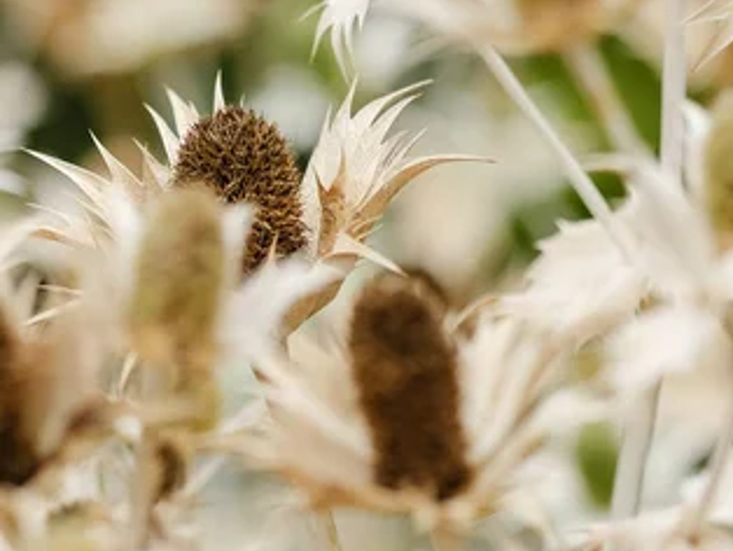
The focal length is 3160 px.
Can you estimate how far the bristly flower cone at (407,388) is from the tall flower stem at (675,26)? Answer in mm. Tell me briefly. -> About 87 mm apart.
depth from camera for the tall flower stem at (675,26)
Answer in mm. Tell me briefly. -> 512 mm from the camera.
Tell me the distance from the camera to the spot at (323,187). Answer in mm. Tell me briefly. -> 534 mm, roughly.
I want to know how far the bristly flower cone at (407,388) is from the camera. Answer in mm. Tell me briefly. -> It's about 458 mm away.
Estimate depth: the spot at (421,346). Answer in mm. Tell me briefly. -> 461 mm or so.
Report the depth value at the spot at (64,398). Answer in mm. Tell me briefly. -> Around 432 mm.
